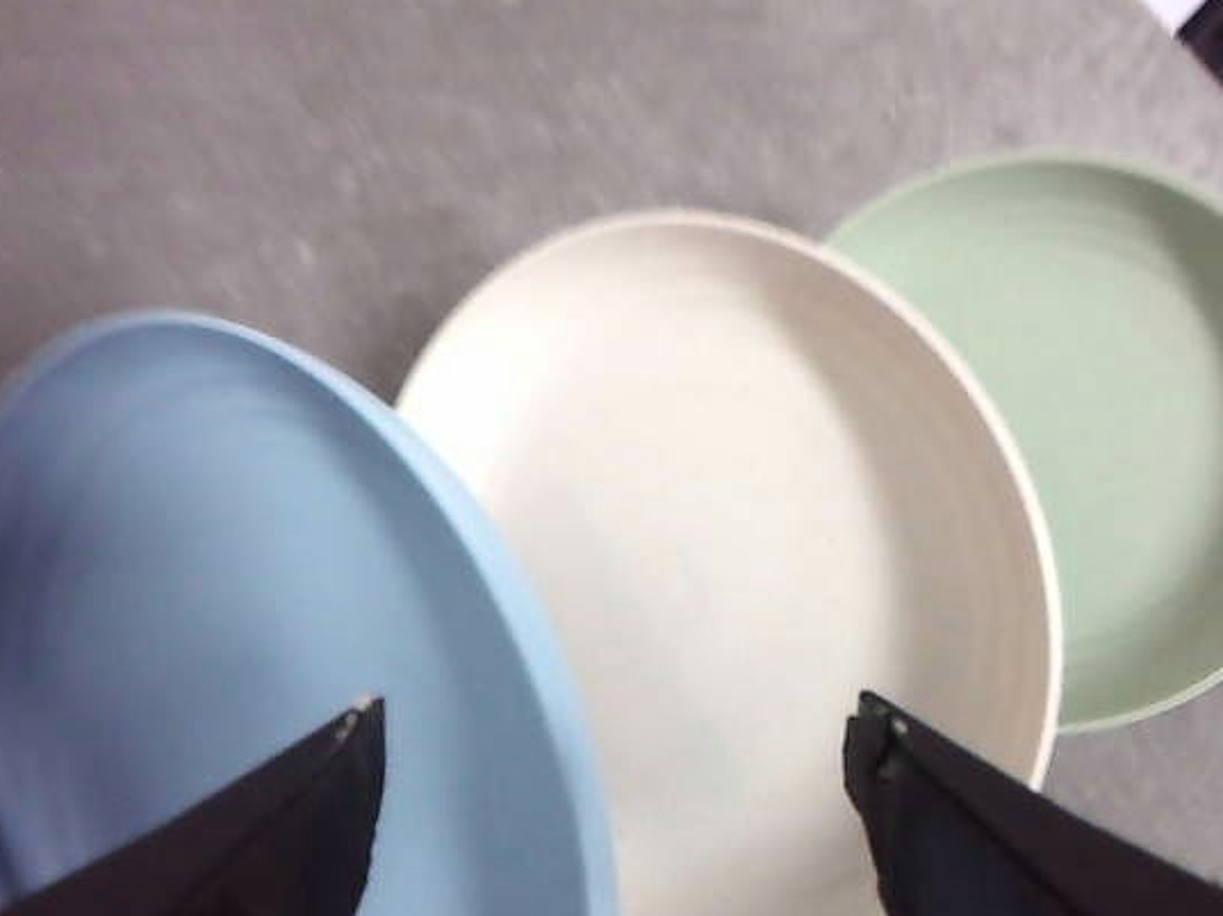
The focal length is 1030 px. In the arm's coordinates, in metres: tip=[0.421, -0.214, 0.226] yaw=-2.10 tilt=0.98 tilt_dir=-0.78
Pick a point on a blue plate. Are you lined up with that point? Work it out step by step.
Blue plate: pixel (206, 548)
Going straight down, the gripper lands at: (499, 856)
Offset right in the picture: about -0.062 m
Offset up in the picture: about 0.074 m
Picture right, in the arm's axes = (cos(yaw), sin(yaw)) = (cos(-2.10), sin(-2.10)) = (-0.505, -0.863)
Picture up, in the arm's axes = (-sin(yaw), cos(yaw)) = (0.863, -0.505)
Move = offset right * picture right + offset up * picture up = -0.062 * (-0.505, -0.863) + 0.074 * (0.863, -0.505) = (0.095, 0.016) m
Goal = tip + move = (0.421, -0.214) + (0.095, 0.016) = (0.516, -0.198) m
Length of the move = sqrt(0.095^2 + 0.016^2) = 0.096 m
Lined up (within 0.02 m)? 0.096 >= 0.02, so no
